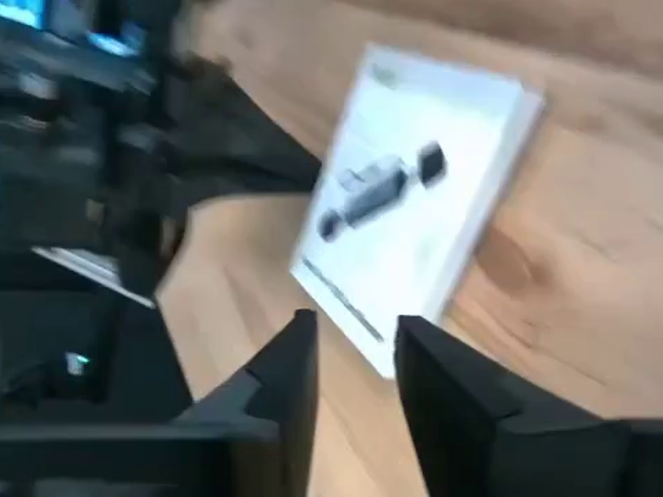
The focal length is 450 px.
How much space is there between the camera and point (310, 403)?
8.6cm

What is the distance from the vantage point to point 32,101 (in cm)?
14.6

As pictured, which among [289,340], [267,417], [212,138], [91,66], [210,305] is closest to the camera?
[267,417]

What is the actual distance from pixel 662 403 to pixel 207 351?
31.2cm

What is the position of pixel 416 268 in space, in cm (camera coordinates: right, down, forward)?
(3.2, 0.8, 17.2)

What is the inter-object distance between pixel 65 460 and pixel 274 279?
9.88 inches

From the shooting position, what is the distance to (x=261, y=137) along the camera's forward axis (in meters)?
0.209

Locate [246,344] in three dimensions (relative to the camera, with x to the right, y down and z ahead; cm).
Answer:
(-5.9, 6.6, 30.8)

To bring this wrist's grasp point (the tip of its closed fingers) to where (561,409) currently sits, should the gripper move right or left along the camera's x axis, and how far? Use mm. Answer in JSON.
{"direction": "right", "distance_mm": 24}

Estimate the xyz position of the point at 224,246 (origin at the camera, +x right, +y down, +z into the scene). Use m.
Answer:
(-0.085, -0.002, 0.351)

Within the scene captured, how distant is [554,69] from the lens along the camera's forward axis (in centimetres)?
14.8

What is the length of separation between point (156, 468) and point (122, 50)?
6.92 inches

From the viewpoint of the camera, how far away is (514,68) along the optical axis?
160 millimetres

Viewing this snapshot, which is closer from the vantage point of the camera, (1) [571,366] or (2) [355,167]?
(1) [571,366]

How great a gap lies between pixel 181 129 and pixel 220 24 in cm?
26.0

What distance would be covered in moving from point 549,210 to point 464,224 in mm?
27

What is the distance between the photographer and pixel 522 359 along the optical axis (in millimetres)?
150

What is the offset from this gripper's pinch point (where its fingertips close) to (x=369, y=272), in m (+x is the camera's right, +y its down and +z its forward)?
(0.009, -0.009, 0.082)

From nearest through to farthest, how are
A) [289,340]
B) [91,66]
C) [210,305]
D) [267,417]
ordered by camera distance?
[267,417] < [289,340] < [91,66] < [210,305]

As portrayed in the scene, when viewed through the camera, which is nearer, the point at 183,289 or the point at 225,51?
the point at 225,51

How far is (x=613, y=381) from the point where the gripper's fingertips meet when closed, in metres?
0.077

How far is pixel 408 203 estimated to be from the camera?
6.95 inches

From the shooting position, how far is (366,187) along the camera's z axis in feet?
0.639

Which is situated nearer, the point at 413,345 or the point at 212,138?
the point at 413,345

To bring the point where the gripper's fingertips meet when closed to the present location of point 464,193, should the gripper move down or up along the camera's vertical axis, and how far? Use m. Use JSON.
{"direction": "up", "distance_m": 0.038}

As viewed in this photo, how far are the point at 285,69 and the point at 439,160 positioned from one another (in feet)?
0.561

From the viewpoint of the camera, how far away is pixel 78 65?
0.492 ft
